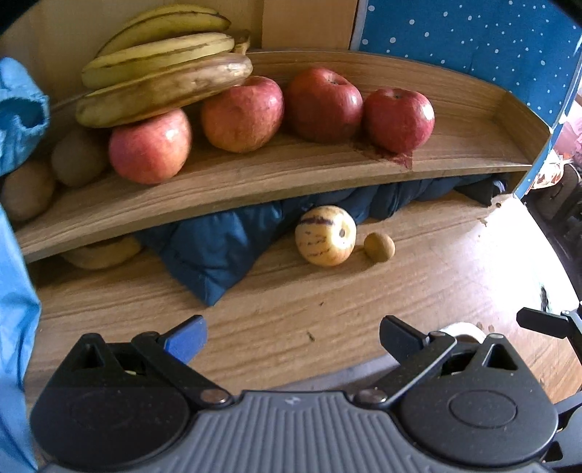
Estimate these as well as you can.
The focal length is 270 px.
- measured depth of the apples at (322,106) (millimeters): 183
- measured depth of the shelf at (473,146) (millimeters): 256
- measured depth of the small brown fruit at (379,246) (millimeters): 223
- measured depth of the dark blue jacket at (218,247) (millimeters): 200
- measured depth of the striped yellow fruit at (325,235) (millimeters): 197
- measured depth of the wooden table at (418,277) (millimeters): 231
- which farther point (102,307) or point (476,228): point (476,228)
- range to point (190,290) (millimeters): 207
